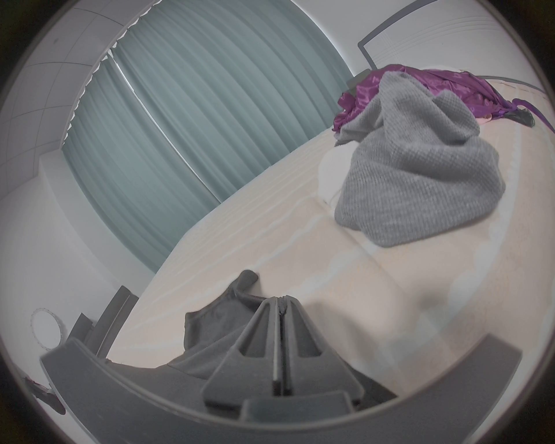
est. distance pixel [168, 201] to pixel [353, 110] (cm): 174.1
distance from camera to pixel [353, 110] (cm): 19.8
range to pixel [265, 139] (cm): 119.0
camera range to pixel [179, 132] (cm): 106.2
measured depth of pixel [243, 99] (cm): 101.2
further back: pixel [168, 201] or pixel [175, 154]: pixel [168, 201]
pixel [146, 194] camera range (cm): 130.1
